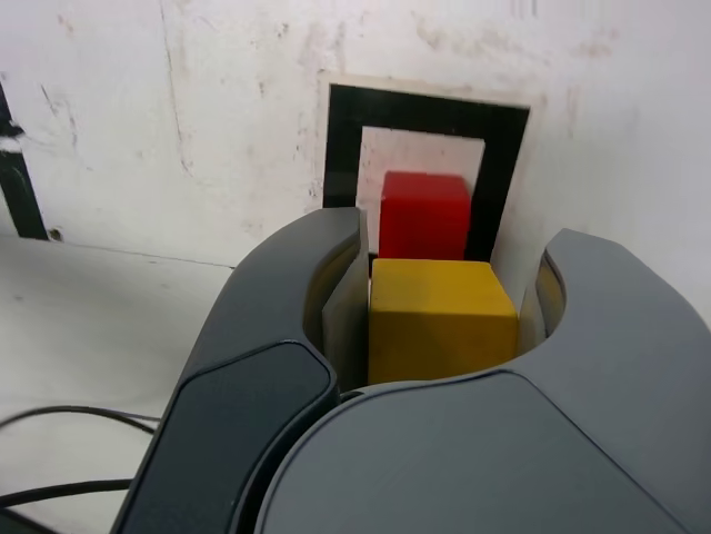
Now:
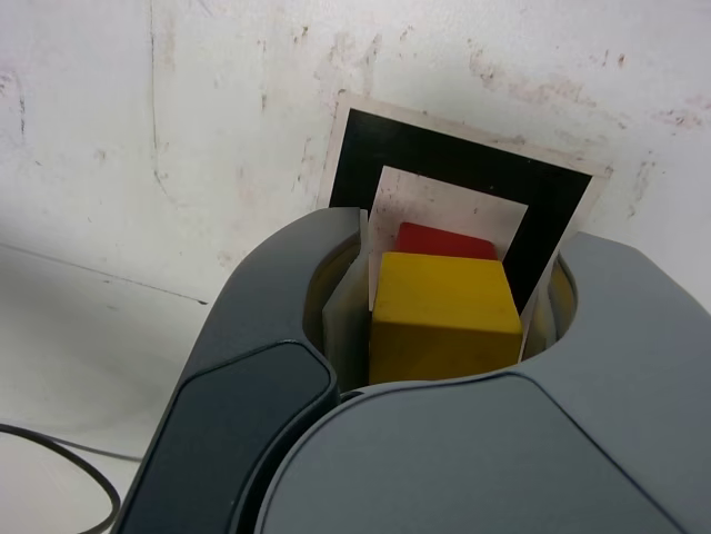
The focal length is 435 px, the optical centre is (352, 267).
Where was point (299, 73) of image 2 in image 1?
[286, 62]
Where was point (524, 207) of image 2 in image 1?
[482, 142]
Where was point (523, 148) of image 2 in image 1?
[472, 94]
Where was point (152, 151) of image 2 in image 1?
[178, 144]
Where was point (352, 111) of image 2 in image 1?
[332, 86]
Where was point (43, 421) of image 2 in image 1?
[113, 397]
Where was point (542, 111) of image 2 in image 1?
[481, 61]
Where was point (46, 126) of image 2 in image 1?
[92, 137]
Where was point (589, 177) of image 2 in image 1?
[527, 110]
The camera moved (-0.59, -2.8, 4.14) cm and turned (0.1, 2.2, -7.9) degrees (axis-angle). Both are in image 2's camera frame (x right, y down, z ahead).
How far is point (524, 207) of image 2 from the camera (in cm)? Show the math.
Same point in image 1: (482, 142)
Lens distortion: small
Without the rotation = (482, 142) rotated by (-0.1, -2.2, 7.9) degrees = (480, 162)
Shift in y = 162 − 207 = -45 px
Pixels from centre = 162 − 267 = -105 px
Depth = (focal length × move down − pixels from centre × move ahead) ÷ shift = (435 × (-2.8) − (-105) × 4.14) ÷ (-45) = (-1218 − (-434.7)) ÷ (-45) = -783.3 ÷ (-45) = 17.4 cm
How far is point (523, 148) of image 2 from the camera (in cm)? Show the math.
Same point in image 1: (472, 94)
Lens distortion: small
Without the rotation = (472, 94) rotated by (-0.1, -2.2, 7.9) degrees = (476, 114)
Shift in x = 476 − 523 = -47 px
Pixels from centre = 476 − 352 = 124 px
Depth = (focal length × move right − pixels from centre × move ahead) ÷ shift = (435 × (-0.59) − 124 × 4.14) ÷ (-47) = (-256.65 − 513.36) ÷ (-47) = -770.01 ÷ (-47) = 16.4 cm
